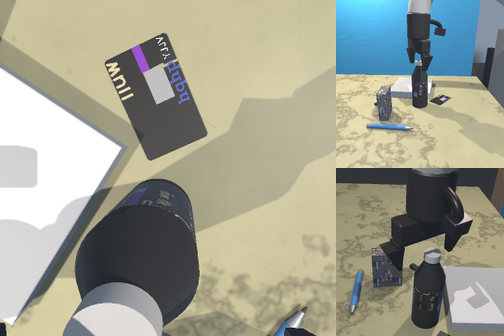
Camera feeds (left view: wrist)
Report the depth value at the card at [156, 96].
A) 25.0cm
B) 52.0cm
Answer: A
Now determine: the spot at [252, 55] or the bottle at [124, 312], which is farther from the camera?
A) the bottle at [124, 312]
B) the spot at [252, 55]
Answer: B
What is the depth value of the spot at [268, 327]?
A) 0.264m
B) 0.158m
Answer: A
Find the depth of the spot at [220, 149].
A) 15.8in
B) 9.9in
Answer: B
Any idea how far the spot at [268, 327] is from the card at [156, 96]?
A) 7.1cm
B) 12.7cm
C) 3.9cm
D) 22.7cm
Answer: D
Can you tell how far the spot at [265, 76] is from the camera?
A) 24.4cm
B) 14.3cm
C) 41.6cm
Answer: A
